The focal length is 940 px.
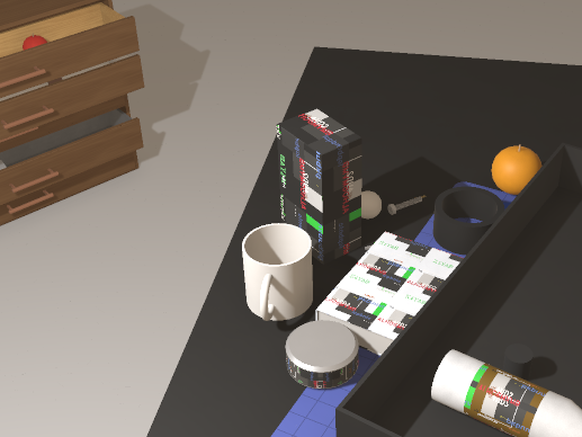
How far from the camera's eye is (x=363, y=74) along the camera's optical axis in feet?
5.534

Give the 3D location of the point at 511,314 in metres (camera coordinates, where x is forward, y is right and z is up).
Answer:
(1.164, 0.275, -0.120)

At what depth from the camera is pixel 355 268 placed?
1.199 m

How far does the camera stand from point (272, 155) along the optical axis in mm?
1483

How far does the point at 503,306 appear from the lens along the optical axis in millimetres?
1176

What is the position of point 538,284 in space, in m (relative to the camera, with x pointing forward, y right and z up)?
(1.207, 0.321, -0.086)

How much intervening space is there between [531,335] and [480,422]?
15.9 centimetres

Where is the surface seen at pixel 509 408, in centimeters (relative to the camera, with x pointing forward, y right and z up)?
(97.9, 22.9, -19.9)

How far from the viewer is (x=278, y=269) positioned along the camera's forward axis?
113.1 cm

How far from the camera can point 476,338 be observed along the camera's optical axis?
3.718 feet

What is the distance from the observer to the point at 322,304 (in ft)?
3.763

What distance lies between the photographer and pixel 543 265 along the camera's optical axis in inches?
48.71

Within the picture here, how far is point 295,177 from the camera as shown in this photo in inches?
48.52
